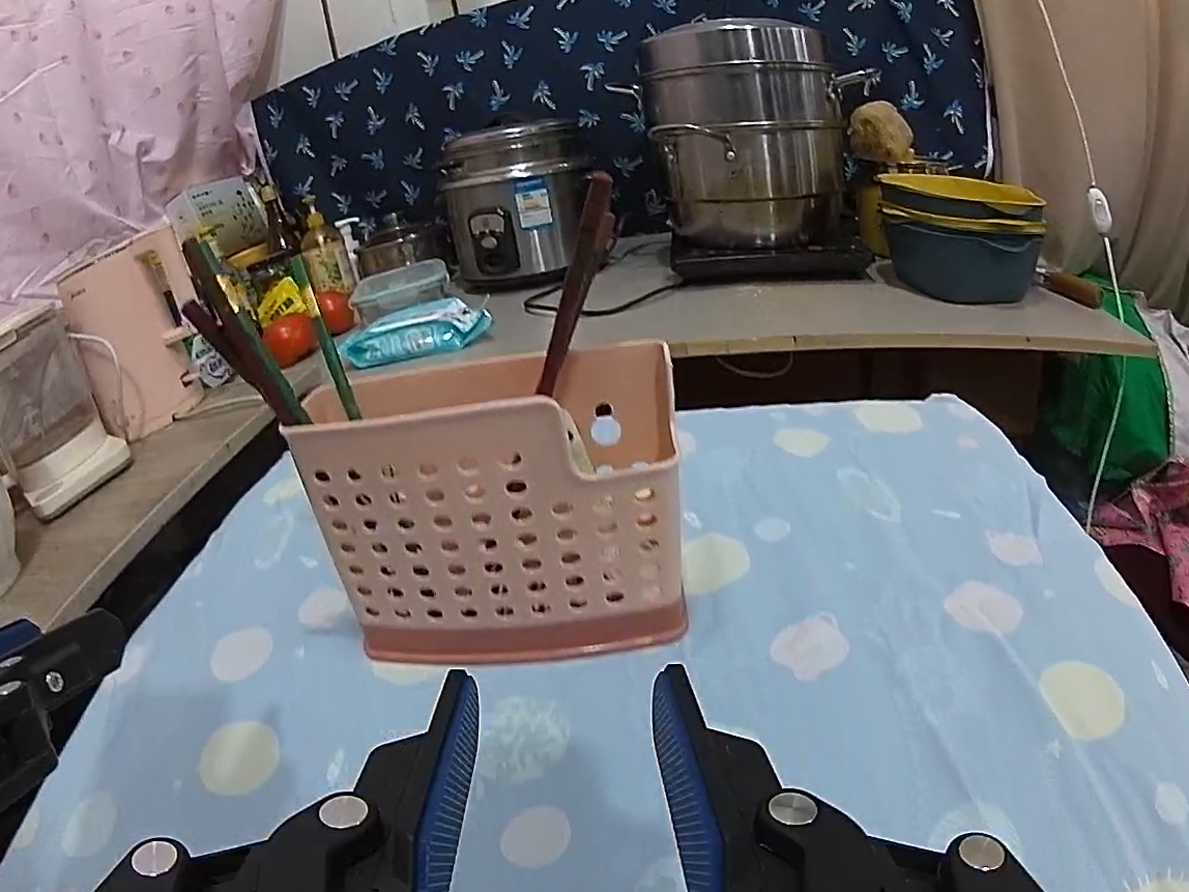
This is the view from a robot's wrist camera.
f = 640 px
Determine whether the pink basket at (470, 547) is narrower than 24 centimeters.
yes

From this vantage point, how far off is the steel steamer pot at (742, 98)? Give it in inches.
approx. 25.8 inches

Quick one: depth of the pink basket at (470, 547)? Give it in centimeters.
approx. 30.7 centimeters

